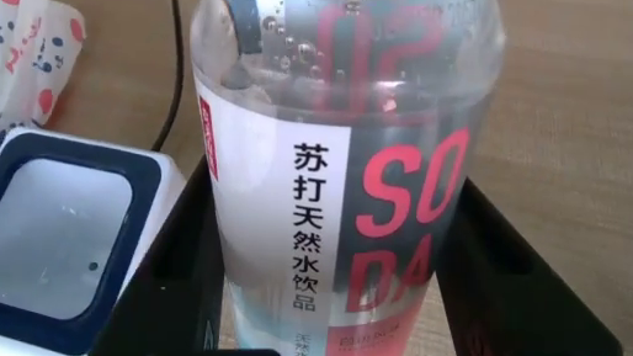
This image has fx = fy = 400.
camera-to-surface at (3, 317) distance - 6.0 inches.
nearer to lens (the surface at (69, 336) / the surface at (67, 160)) - The surface at (69, 336).
depth at the surface at (160, 161) - 7.2 inches.
depth at the surface at (117, 155) - 7.1 inches.
real distance the surface at (47, 343) to the surface at (117, 155) - 3.3 inches.
